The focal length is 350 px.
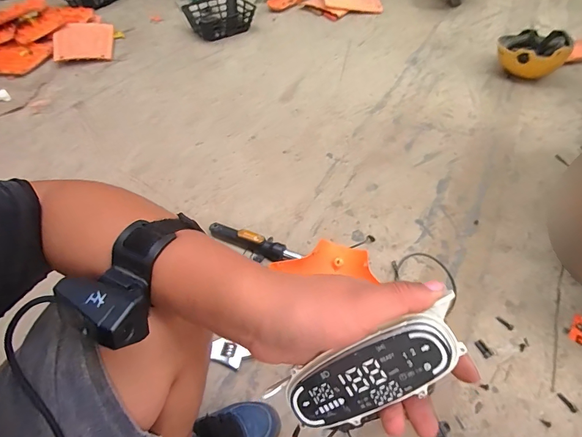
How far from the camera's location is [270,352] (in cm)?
23.2

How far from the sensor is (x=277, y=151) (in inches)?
46.07

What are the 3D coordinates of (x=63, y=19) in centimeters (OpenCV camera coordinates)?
(-105.5, -92.6, 158.0)

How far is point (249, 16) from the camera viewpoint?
171.3cm

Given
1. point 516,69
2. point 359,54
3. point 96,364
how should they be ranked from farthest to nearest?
point 359,54, point 516,69, point 96,364

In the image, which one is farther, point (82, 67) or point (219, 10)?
point (219, 10)

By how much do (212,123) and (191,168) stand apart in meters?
0.227

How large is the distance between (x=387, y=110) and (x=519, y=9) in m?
1.338

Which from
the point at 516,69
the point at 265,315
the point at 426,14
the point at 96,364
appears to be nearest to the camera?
the point at 265,315

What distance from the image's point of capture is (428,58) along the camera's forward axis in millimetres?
1608

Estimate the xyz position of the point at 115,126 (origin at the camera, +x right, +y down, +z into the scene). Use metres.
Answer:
(-0.637, -0.336, 1.246)

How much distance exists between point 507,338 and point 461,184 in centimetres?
47.6

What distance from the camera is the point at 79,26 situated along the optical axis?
1.531 m

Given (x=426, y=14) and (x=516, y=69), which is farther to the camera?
(x=426, y=14)

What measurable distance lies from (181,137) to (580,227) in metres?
1.160

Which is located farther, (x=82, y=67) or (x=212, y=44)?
(x=212, y=44)

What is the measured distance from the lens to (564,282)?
0.871 metres

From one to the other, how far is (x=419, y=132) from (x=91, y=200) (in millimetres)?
1174

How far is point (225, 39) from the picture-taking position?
5.556ft

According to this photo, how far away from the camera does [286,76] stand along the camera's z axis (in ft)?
4.826

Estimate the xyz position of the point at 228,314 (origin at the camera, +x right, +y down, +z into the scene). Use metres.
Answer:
(-0.041, 0.063, 0.230)

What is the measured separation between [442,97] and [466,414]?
113.8cm

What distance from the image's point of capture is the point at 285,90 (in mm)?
1403
